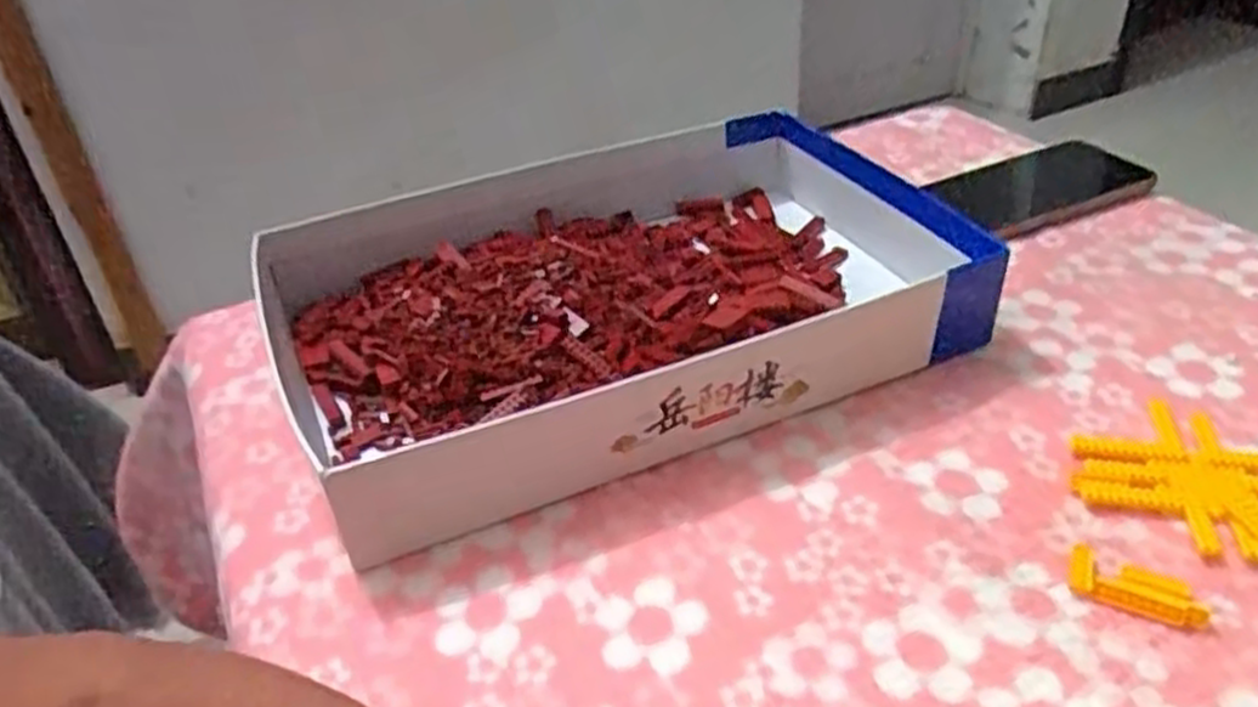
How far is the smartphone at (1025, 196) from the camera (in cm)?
63.2
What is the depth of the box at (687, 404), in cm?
51.3
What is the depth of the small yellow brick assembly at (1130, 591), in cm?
35.7
